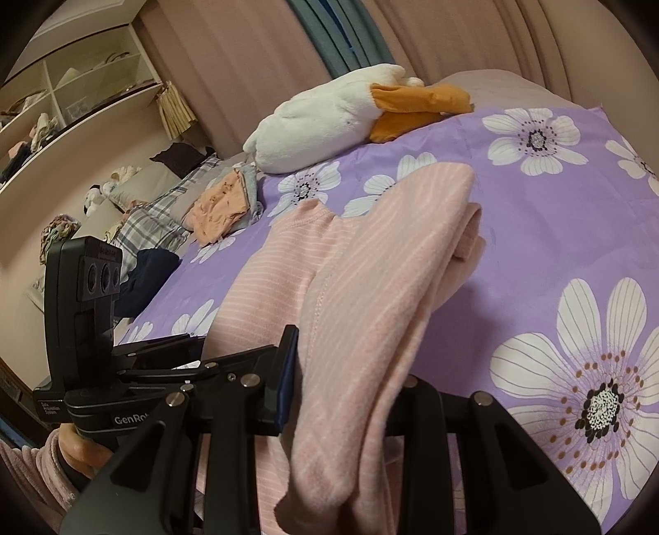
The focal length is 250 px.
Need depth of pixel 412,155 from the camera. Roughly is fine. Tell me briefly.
20 inches or so.
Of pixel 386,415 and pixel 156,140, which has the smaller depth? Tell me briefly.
Pretty sure it's pixel 386,415.
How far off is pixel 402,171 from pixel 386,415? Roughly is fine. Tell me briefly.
Just about 21 inches.
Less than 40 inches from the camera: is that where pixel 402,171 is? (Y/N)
Y
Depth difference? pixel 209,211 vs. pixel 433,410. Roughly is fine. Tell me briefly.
I'd say 28 inches.
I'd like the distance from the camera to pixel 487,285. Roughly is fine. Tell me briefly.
It's roughly 9 inches from the lens.
